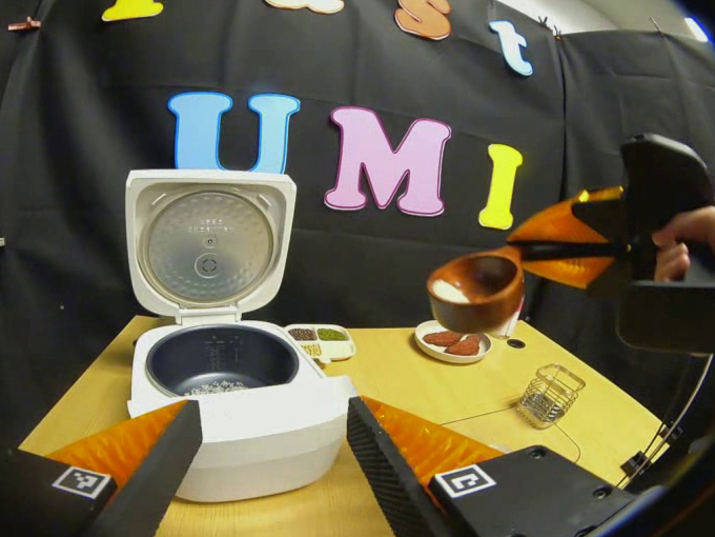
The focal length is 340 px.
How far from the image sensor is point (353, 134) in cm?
80.5

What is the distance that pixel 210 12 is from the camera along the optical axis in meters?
0.58

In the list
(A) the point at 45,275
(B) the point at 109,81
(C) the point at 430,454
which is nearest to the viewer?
(C) the point at 430,454

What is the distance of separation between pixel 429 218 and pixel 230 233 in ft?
2.11

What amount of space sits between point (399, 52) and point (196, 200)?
0.79 metres

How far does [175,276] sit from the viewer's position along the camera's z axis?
0.44m

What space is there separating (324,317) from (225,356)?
18.04 inches

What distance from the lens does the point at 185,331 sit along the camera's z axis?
44.0 centimetres

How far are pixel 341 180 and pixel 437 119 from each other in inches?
14.40

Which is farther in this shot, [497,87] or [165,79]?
[497,87]

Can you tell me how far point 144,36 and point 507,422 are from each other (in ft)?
4.24

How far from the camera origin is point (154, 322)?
0.73 metres

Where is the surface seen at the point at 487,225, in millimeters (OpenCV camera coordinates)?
(428, -146, 1026)

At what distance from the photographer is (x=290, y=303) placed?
0.89 m

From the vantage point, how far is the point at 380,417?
131 millimetres

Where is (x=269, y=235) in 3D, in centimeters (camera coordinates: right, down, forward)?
(-12.8, -5.5, 47.9)

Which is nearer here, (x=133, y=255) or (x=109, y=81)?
(x=133, y=255)

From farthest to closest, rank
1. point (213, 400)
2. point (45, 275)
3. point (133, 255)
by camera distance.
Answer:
point (45, 275) → point (133, 255) → point (213, 400)

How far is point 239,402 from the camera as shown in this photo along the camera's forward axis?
0.27m

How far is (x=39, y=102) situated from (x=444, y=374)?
128.5cm

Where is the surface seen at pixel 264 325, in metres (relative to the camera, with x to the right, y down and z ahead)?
(-0.147, 0.107, 0.520)

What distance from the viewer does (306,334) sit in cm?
78.9
